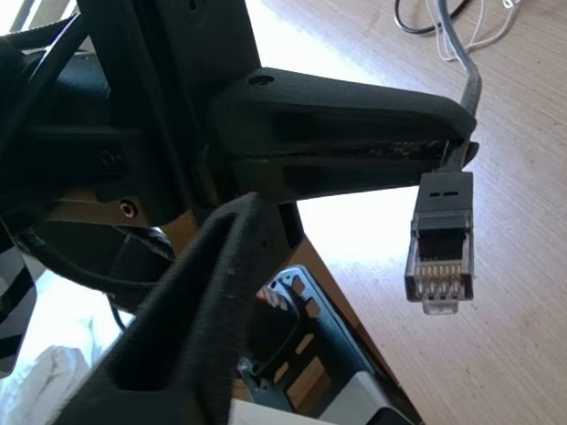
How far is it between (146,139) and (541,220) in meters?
0.390

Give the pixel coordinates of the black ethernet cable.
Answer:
(472, 85)

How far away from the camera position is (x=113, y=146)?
177mm

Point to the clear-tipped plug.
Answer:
(440, 242)

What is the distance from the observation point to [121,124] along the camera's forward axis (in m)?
0.179

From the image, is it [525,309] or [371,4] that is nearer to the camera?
[525,309]

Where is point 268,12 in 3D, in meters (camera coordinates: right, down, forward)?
(-0.025, -0.380, 1.158)

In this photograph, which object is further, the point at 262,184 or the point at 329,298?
the point at 329,298

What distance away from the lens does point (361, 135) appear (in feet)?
0.529

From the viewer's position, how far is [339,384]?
0.617m

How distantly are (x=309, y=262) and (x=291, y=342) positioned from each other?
0.115m

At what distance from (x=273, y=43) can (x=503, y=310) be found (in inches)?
29.47

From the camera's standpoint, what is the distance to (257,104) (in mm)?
168

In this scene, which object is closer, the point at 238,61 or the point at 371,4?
the point at 238,61

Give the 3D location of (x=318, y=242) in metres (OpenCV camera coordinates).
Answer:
(0.043, 0.036, 0.734)

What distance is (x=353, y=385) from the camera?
23.25 inches

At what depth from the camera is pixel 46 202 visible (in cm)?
19.6

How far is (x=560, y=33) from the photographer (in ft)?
1.726

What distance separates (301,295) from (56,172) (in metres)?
0.563
